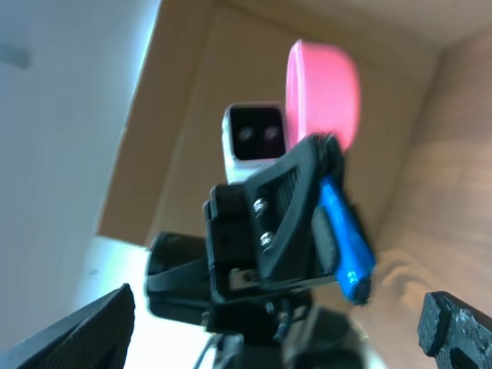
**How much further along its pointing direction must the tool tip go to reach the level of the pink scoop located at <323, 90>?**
Roughly 9.7 cm ahead of the tips.

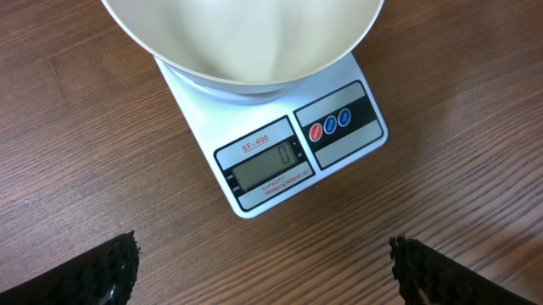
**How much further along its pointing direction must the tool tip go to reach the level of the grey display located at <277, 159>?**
Roughly 12.9 cm ahead of the tips.

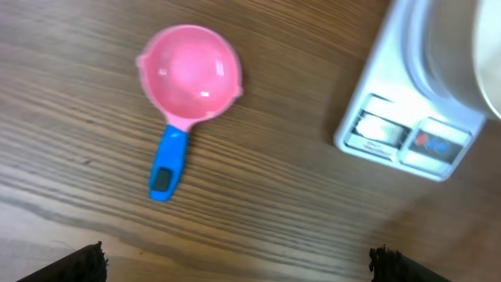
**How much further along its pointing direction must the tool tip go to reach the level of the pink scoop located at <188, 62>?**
Roughly 18.1 cm ahead of the tips.

